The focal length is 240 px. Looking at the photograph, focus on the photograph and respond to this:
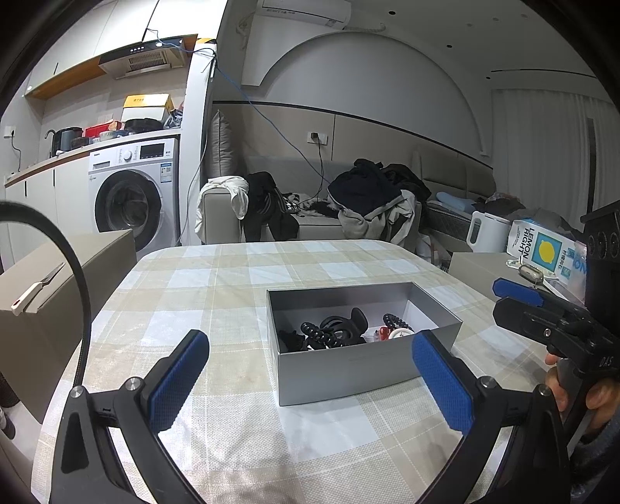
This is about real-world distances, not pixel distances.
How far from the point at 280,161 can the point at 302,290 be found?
5.343ft

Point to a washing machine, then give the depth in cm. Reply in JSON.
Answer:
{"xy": [131, 201], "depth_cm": 108.5}

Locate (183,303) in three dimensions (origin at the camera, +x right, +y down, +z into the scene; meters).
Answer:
(-0.185, 0.056, 0.312)

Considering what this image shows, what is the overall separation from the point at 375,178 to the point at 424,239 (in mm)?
611

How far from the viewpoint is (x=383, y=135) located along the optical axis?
76.85 inches

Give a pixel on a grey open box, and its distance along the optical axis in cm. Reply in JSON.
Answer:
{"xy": [348, 368], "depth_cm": 17.5}

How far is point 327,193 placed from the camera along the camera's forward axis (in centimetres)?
161.9

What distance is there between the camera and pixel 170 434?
0.425 ft

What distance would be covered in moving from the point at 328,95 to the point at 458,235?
1645 mm

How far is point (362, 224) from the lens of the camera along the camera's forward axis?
4.225 feet

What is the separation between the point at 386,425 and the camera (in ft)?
0.529

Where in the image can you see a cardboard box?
[42,287]

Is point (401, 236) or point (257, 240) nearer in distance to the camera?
point (257, 240)

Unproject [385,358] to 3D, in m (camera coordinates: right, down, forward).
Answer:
(0.063, 0.078, 0.182)

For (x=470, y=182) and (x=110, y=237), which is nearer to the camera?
(x=110, y=237)

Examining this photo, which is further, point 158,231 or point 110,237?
point 158,231

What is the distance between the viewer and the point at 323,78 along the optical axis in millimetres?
1606

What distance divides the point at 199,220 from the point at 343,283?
3.254ft

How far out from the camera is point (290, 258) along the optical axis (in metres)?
0.515

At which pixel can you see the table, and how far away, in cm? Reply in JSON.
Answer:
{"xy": [217, 294], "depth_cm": 34.6}

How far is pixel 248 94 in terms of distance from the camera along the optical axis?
4.896 feet
